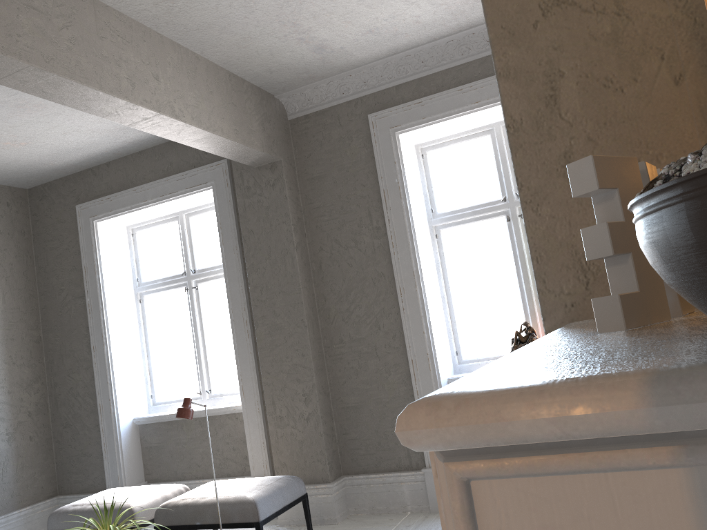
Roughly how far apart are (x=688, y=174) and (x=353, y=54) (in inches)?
171

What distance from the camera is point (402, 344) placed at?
179 inches

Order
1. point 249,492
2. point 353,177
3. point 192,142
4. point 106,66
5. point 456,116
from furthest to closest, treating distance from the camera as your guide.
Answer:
point 353,177
point 456,116
point 192,142
point 249,492
point 106,66

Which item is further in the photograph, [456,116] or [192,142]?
[456,116]

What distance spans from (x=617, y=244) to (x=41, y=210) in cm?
662

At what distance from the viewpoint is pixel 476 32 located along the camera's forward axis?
14.2 ft

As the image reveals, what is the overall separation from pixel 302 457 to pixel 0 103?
10.8 feet

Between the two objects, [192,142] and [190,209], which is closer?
[192,142]

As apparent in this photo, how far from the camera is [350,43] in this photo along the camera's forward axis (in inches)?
166

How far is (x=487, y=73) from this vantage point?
4.37 m

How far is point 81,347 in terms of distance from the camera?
19.0 feet

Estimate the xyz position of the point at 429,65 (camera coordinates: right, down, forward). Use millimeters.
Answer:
(369, -1480, 4527)

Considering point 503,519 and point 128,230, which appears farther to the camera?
point 128,230

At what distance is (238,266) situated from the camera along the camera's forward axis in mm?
5089

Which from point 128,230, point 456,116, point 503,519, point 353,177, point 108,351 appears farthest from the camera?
point 128,230

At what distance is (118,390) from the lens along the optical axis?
5611 millimetres

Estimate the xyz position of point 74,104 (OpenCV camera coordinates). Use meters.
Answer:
(-1.63, -0.85, 3.25)

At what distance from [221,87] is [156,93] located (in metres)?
0.71

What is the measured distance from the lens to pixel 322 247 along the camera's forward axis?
4829mm

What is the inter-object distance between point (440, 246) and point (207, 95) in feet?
6.77

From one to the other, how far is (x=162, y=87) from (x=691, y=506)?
3.83m

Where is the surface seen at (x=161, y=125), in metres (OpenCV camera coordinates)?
(-1.34, -0.85, 3.73)

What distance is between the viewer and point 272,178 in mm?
4797
